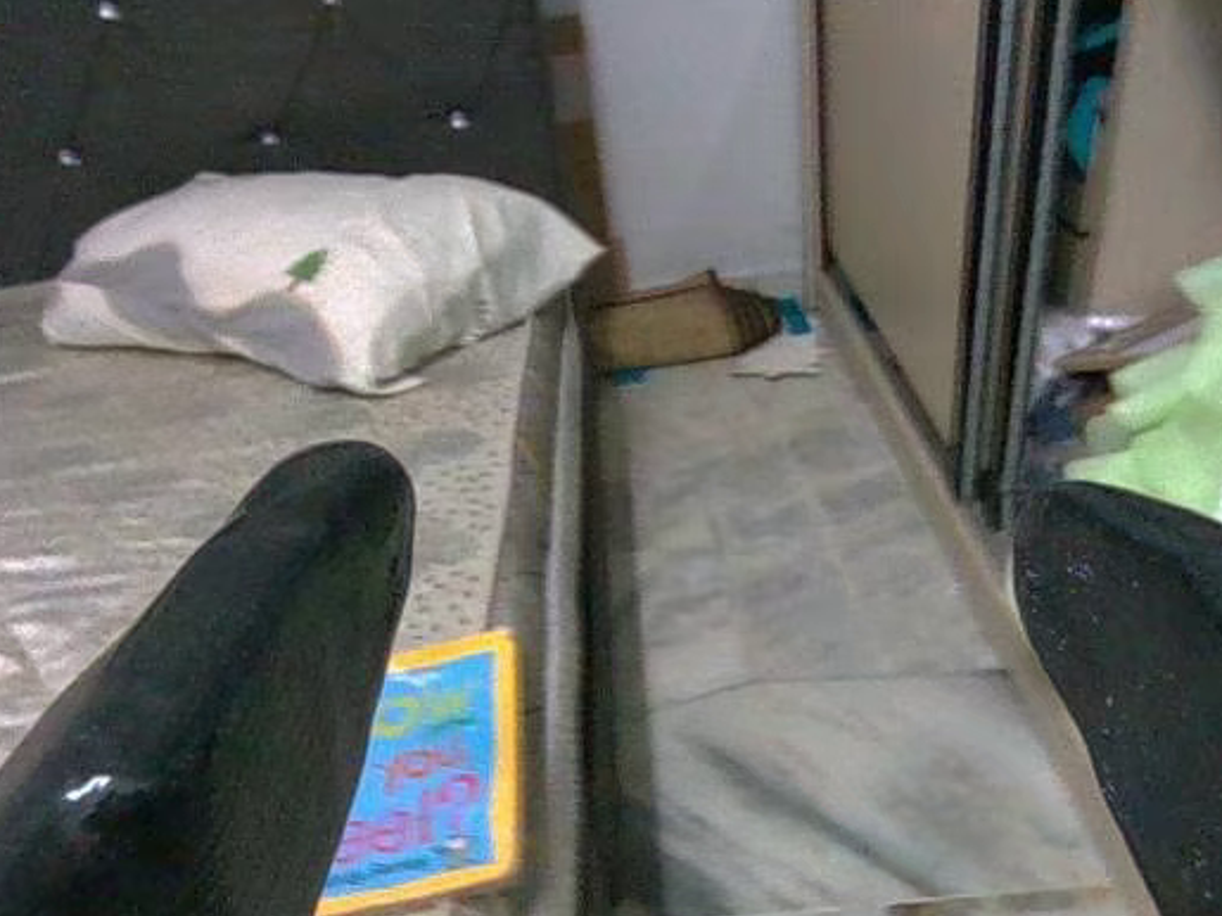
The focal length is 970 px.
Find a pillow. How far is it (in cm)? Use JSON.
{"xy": [331, 276], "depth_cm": 100.0}
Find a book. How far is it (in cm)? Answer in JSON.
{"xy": [430, 831], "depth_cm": 53.9}
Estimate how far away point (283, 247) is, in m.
1.031
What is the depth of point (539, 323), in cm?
114.3
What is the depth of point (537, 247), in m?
1.137
